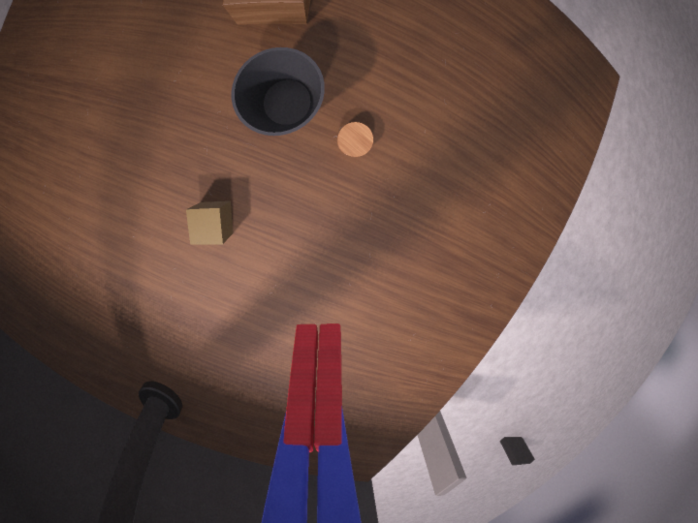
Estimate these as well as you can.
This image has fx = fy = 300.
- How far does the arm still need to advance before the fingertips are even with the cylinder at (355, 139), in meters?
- 0.249 m.
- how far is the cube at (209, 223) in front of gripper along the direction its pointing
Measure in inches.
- 8.0 in.
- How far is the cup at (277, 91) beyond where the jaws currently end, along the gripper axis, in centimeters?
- 27.6 cm.
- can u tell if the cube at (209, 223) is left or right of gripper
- Left.
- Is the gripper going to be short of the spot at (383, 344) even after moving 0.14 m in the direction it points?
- Yes.
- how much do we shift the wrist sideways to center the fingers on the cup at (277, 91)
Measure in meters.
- 0.061 m left.
